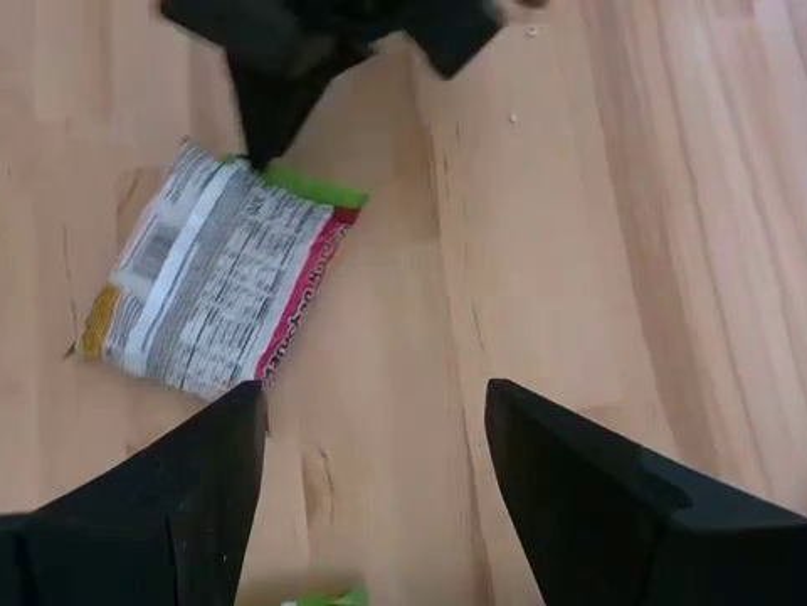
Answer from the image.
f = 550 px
From where the picture was taken, the Beef packet at column 205, row 297 is about 263mm away.
From the image, the width of the Beef packet at column 205, row 297 is estimated at 96mm.
The maximum extent of the Beef packet at column 205, row 297 is roughly 136mm.
